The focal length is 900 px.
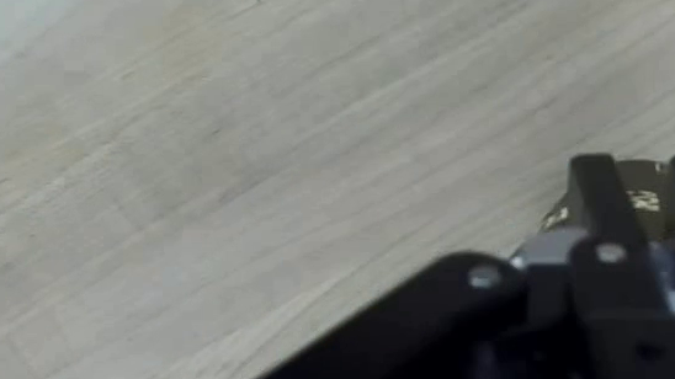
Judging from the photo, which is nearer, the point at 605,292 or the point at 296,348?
the point at 605,292

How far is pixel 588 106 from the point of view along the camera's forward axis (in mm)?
274

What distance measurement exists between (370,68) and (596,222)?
0.169 metres

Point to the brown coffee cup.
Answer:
(644, 201)

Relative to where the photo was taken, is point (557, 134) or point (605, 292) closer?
point (605, 292)

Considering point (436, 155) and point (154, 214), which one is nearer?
point (436, 155)

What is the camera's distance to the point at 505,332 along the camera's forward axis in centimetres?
11.7

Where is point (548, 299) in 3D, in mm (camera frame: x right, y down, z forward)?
(29, 15, 123)

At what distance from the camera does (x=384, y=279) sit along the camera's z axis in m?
0.322

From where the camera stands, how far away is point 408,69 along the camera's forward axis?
0.957 feet

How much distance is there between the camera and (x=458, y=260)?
121 mm

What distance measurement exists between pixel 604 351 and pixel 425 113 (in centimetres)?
20.4

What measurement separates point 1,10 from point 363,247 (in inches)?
6.03

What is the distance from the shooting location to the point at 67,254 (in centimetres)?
36.8

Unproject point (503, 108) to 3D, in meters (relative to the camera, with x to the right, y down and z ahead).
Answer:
(0.053, -0.026, 0.285)

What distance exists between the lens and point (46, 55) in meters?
0.339

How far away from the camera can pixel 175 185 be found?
33.9 cm

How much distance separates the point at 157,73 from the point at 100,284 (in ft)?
0.300
